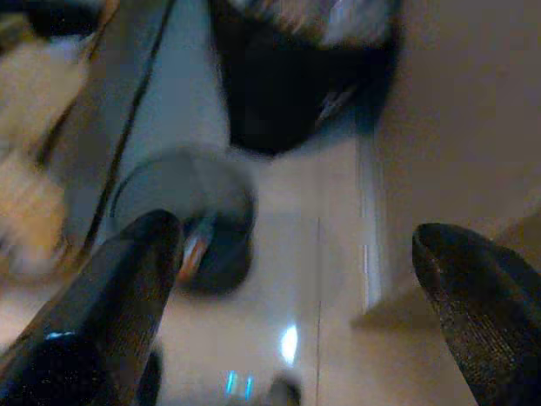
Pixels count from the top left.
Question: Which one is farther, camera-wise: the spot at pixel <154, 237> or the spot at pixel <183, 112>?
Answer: It would be the spot at pixel <183, 112>.

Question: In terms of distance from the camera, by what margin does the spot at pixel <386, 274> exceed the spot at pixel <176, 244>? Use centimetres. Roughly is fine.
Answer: It's 65 centimeters farther away.

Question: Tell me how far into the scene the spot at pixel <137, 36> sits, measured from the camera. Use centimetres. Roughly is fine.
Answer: Close to 95 centimeters.

